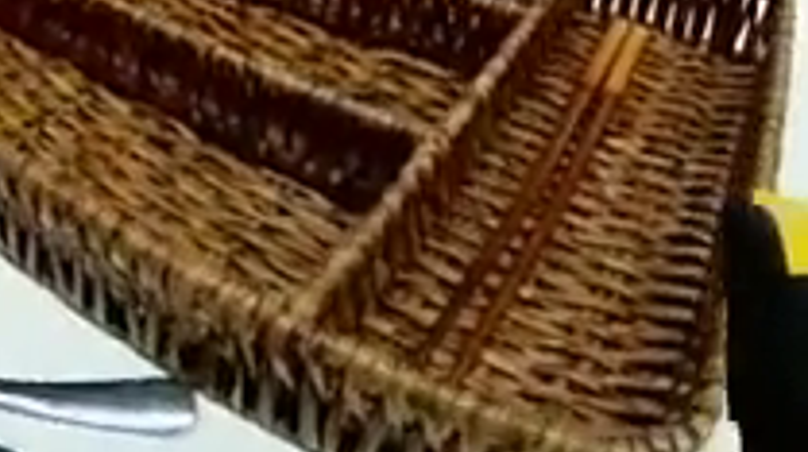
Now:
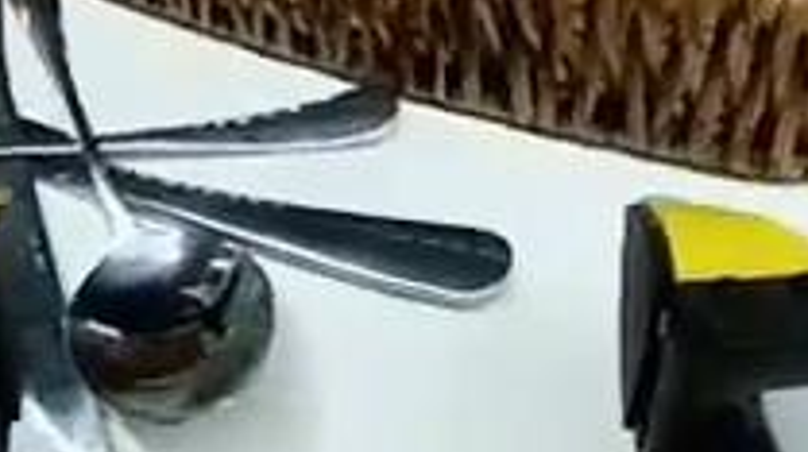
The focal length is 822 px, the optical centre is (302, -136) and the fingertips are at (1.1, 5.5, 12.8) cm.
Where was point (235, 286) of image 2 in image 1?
out of view
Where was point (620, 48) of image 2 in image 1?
[404, 428]
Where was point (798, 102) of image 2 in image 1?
out of view
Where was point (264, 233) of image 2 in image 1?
out of view
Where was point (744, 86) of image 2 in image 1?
out of view
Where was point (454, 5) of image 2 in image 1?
[256, 354]
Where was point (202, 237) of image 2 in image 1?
out of view
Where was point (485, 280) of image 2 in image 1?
out of view
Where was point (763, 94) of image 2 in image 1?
out of view
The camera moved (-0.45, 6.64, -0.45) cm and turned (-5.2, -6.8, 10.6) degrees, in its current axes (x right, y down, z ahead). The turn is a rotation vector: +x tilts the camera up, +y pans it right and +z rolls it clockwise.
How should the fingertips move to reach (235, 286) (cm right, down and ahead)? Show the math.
Match in image 1: out of view, so can't triangulate
Estimated depth ≈ 13.2 cm
Right of the camera ≈ -1.2 cm
Down from the camera ≈ 7.5 cm
From the fingertips = (right, down, depth) - fingertips = (-1.2, 7.5, 13.2) - (1.1, 5.5, 12.8) = (-2.3, 2.0, 0.4) cm
Between the fingers? no
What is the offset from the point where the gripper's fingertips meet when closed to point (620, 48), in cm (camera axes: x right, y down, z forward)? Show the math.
Match in image 1: (404, 428)
Lens distortion: too large to triangulate
Estimated depth ≈ 15.9 cm
Right of the camera ≈ 6.6 cm
Down from the camera ≈ 3.8 cm
From the fingertips = (right, down, depth) - fingertips = (6.6, 3.8, 15.9) - (1.1, 5.5, 12.8) = (5.5, -1.7, 3.1) cm
Between the fingers? no
